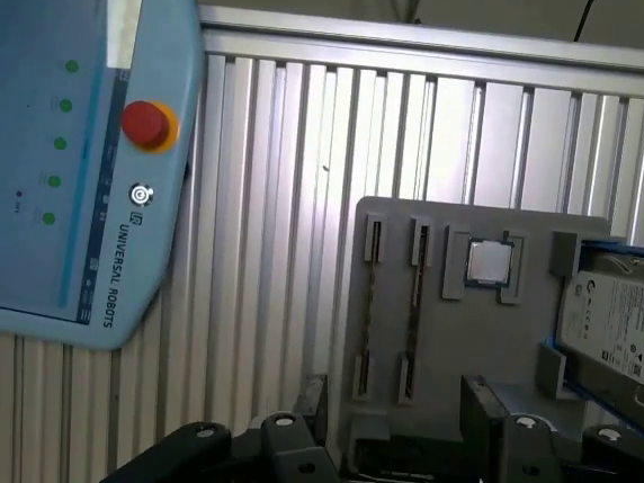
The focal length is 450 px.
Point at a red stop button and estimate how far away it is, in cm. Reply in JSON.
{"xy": [143, 122], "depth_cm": 29.7}
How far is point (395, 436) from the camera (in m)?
0.346
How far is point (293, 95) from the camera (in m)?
0.349
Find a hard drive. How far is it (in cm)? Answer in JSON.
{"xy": [638, 316], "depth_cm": 26.7}
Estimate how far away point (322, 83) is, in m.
0.349
